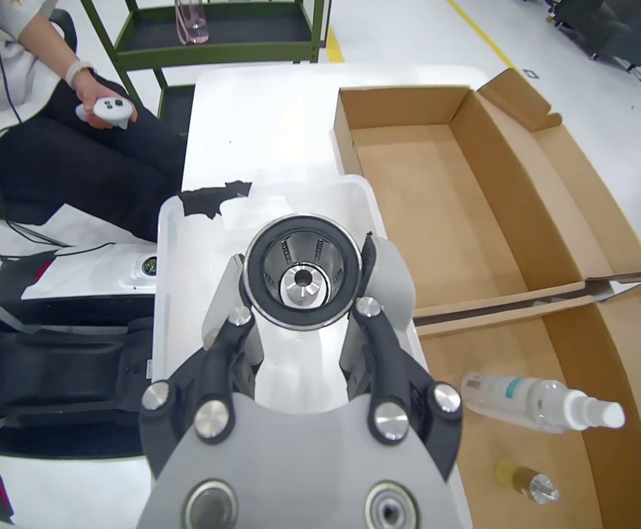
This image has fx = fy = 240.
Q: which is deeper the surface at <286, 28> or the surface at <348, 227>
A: the surface at <286, 28>
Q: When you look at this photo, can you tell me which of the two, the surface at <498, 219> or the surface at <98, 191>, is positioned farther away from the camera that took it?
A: the surface at <98, 191>
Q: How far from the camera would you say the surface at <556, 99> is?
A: approximately 1430 mm
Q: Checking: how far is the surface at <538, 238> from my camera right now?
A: approximately 276 mm
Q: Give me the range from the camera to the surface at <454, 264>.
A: approximately 304 mm
